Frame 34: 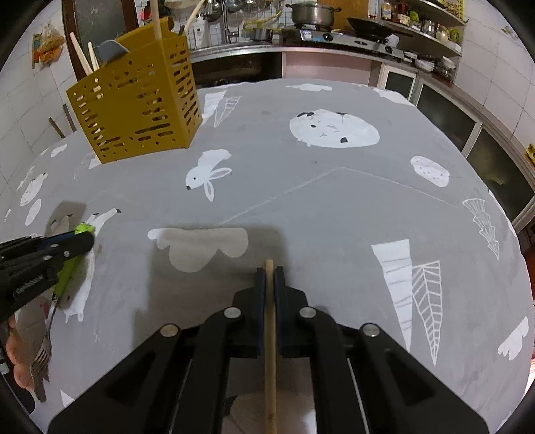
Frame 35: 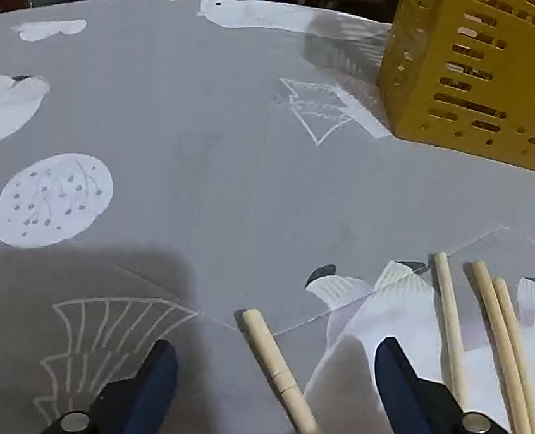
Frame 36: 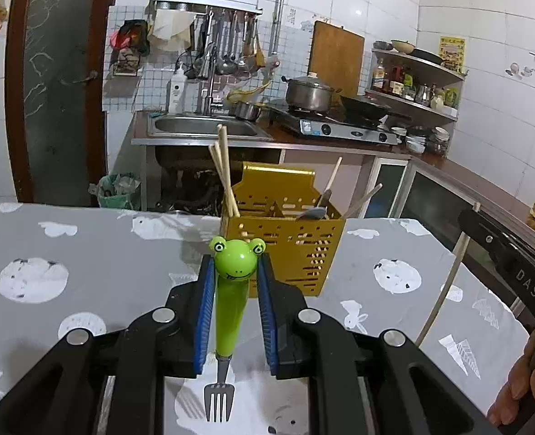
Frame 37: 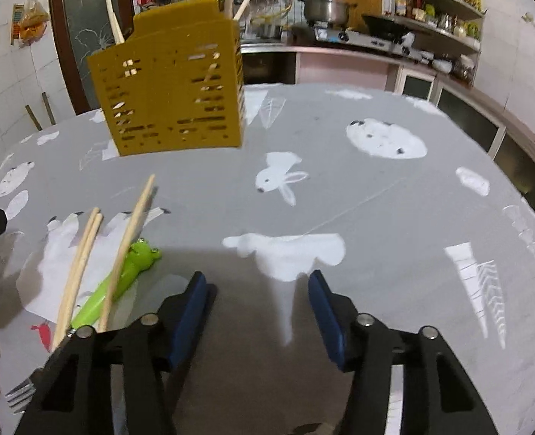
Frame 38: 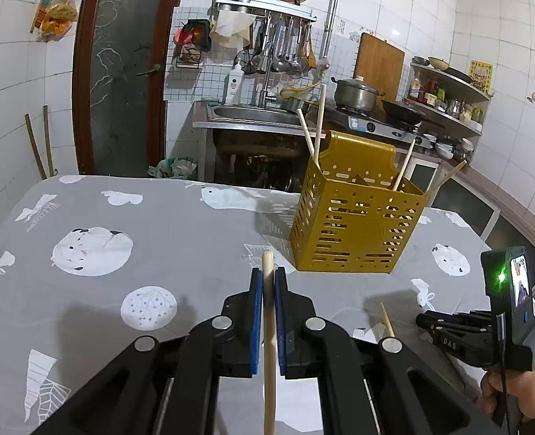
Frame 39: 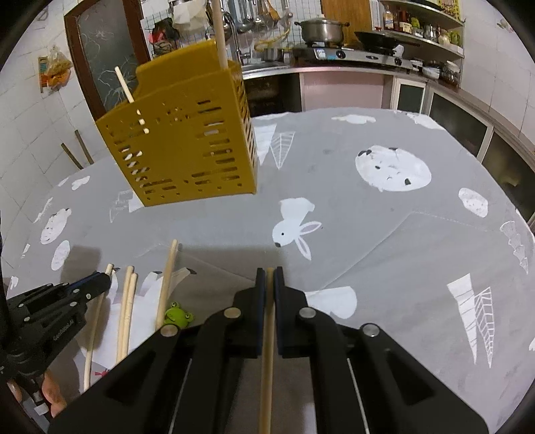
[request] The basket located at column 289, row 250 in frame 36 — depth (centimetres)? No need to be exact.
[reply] 35 cm
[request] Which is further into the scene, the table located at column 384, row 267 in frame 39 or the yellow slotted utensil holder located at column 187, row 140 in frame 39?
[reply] the yellow slotted utensil holder
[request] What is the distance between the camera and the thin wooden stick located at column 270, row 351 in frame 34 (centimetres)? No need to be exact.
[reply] 10 cm
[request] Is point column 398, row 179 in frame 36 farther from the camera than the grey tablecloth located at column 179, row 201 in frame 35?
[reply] yep
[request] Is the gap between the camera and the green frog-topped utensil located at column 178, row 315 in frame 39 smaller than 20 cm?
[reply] yep
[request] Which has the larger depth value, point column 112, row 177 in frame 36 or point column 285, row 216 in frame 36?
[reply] point column 112, row 177 in frame 36
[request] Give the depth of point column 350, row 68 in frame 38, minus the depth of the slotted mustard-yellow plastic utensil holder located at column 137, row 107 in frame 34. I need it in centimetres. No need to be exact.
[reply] 124 cm
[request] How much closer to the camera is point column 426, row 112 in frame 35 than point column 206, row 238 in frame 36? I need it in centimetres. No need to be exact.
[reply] 27 cm
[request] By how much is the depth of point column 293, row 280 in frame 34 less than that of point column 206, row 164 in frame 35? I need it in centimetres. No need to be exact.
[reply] 6 cm
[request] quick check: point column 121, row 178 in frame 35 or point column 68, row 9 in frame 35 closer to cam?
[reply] point column 121, row 178 in frame 35
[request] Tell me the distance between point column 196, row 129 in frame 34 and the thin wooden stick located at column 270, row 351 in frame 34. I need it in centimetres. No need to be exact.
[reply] 25 cm
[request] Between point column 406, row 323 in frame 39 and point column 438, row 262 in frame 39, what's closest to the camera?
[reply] point column 406, row 323 in frame 39
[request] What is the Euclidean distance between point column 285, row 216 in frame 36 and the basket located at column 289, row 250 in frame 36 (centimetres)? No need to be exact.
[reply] 7 cm
